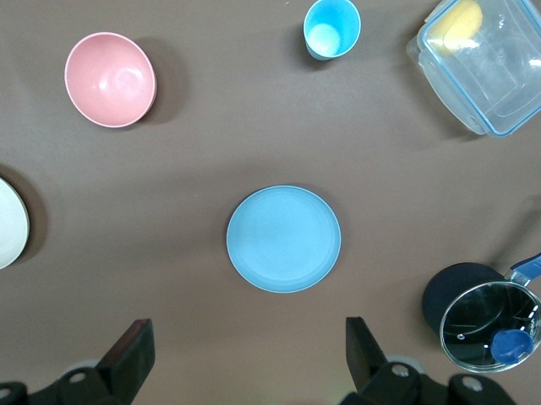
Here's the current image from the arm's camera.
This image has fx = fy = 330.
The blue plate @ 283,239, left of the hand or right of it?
right
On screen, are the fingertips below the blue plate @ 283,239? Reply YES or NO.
YES
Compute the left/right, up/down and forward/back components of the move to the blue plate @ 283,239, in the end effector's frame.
0.035 m right, 0.054 m down, 0.428 m forward
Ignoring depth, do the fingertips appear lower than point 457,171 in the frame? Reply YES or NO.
YES
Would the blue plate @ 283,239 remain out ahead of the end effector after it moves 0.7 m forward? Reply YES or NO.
NO
